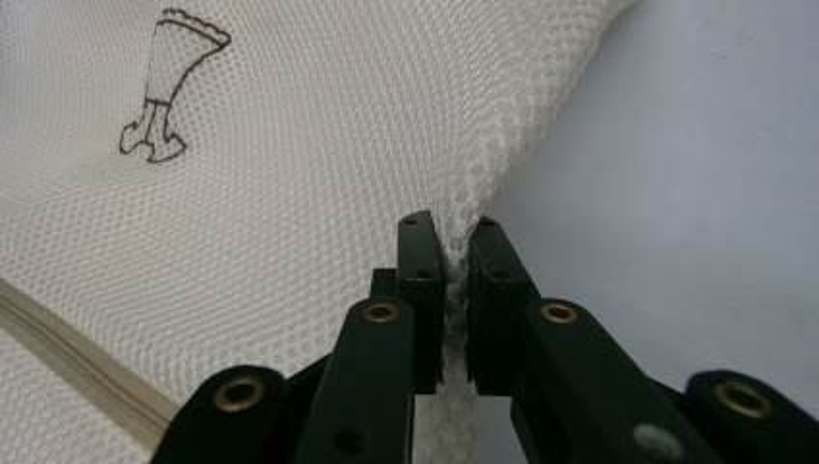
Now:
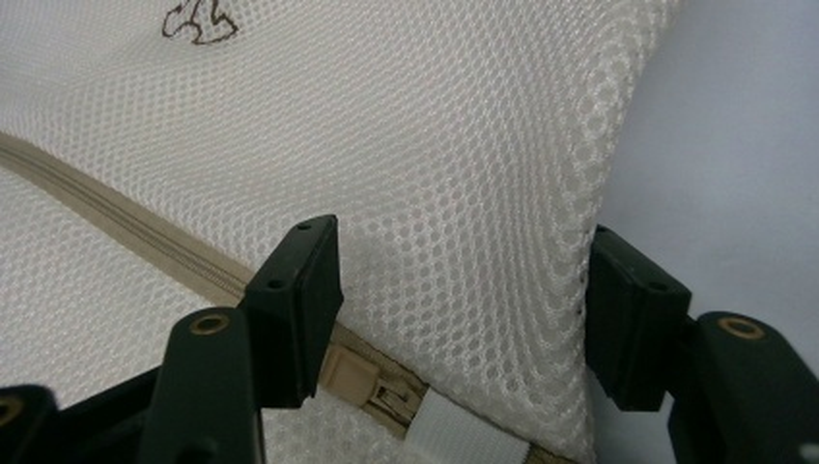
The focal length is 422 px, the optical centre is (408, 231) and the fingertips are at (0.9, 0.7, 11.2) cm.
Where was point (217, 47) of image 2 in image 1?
[168, 165]
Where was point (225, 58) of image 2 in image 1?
[174, 177]
